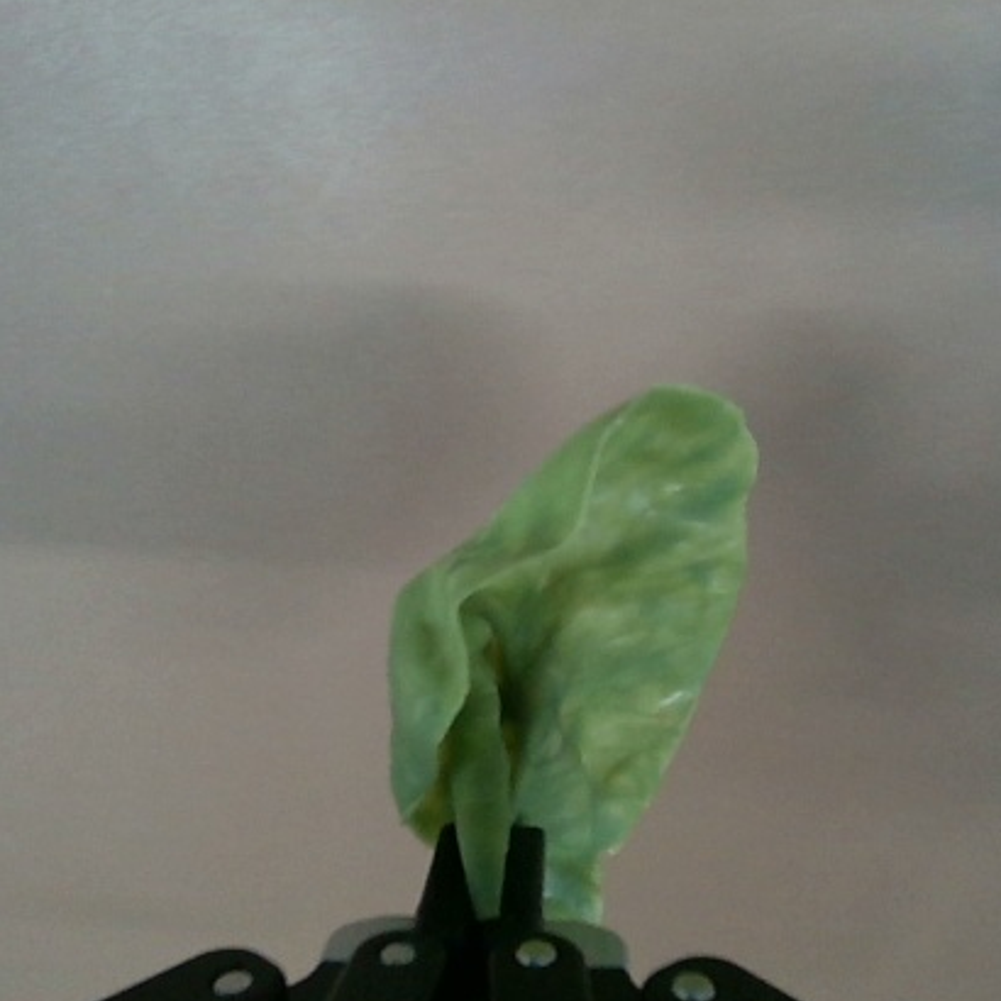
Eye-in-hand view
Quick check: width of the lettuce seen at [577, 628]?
The width across the lettuce seen at [577, 628] works out to 2.1 in.

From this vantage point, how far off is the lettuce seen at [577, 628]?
The camera sees the lettuce seen at [577, 628] at a depth of 6.2 in.

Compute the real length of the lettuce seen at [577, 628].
End to end, the lettuce seen at [577, 628] spans about 3.2 in.

